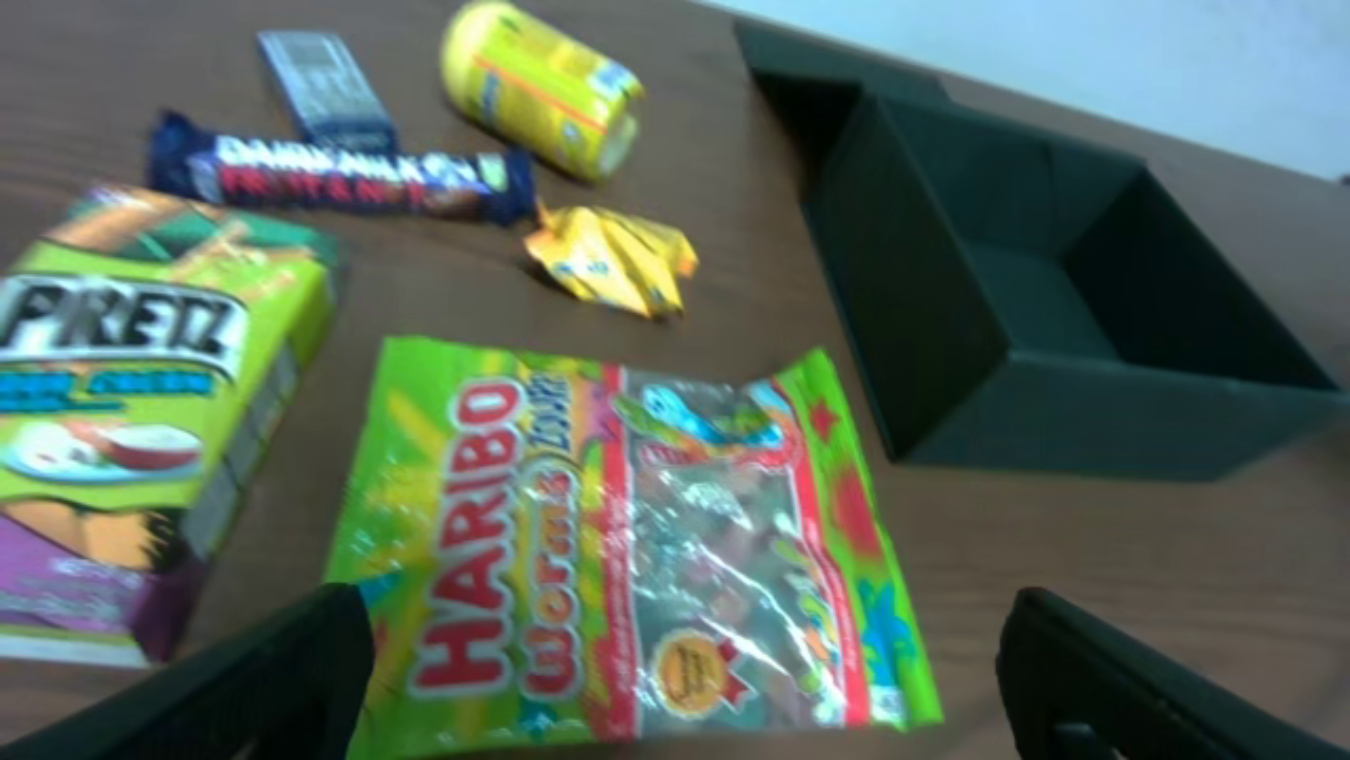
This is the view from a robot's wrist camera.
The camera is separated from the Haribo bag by 215 millimetres.
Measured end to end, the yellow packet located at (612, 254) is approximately 63 millimetres.
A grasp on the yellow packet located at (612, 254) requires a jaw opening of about 37 millimetres.
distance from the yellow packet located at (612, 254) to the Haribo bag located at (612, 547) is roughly 132 millimetres
